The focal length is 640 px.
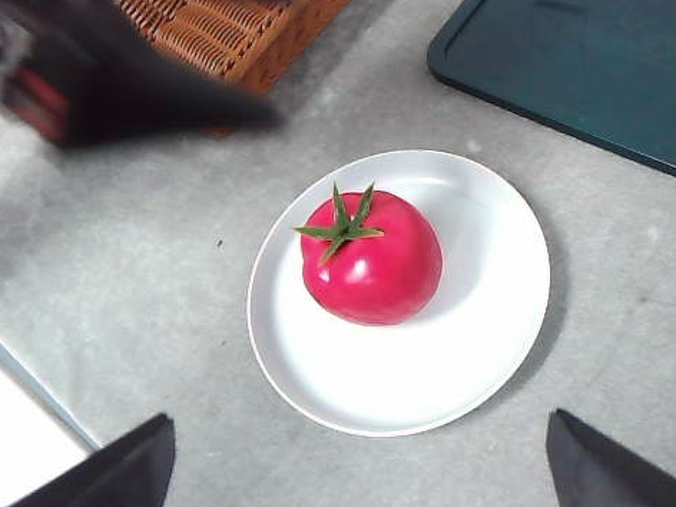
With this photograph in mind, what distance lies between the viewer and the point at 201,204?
0.487m

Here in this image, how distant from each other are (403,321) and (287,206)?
13.6 cm

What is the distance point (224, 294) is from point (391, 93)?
188 mm

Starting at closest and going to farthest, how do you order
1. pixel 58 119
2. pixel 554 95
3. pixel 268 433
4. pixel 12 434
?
pixel 58 119, pixel 268 433, pixel 554 95, pixel 12 434

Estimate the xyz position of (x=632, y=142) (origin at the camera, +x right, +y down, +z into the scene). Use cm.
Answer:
(17.7, -6.7, 38.7)

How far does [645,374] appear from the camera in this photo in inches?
13.05

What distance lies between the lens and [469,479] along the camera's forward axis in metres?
0.338

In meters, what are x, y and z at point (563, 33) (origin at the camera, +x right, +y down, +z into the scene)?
(0.153, -0.149, 0.440)

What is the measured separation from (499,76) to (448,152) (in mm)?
64

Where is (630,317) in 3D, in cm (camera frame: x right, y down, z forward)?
(16.0, 3.5, 34.7)

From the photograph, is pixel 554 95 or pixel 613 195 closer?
pixel 613 195

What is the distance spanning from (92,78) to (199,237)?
238mm

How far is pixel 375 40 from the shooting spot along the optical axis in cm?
50.0

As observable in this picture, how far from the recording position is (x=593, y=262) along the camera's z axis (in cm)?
36.7

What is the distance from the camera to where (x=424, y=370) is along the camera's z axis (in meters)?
0.368

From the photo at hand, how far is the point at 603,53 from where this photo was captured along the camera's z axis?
42.2 centimetres

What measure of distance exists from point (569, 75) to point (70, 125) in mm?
313

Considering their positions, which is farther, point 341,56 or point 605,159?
point 341,56

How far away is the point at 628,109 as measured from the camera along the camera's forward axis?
39.8 cm

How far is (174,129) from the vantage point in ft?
0.828

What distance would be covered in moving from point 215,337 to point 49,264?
0.558 ft

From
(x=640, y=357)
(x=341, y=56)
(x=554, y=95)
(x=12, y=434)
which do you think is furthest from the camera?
(x=341, y=56)

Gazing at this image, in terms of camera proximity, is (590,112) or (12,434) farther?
(12,434)
